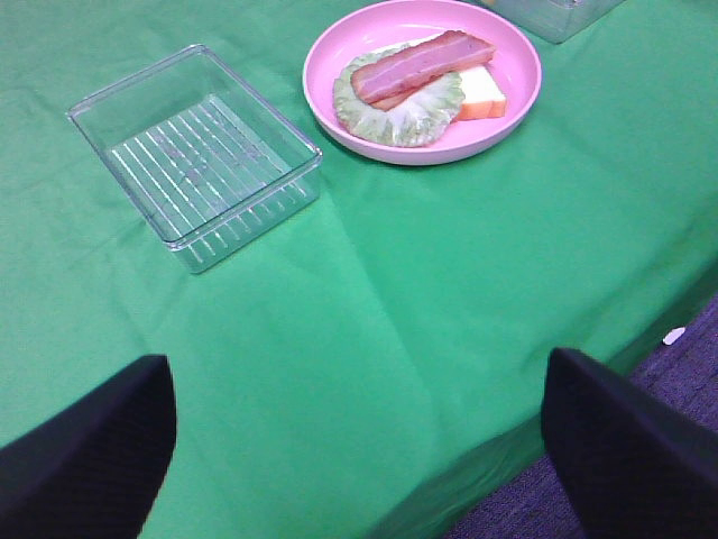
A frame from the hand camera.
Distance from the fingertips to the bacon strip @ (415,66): 41.8 centimetres.
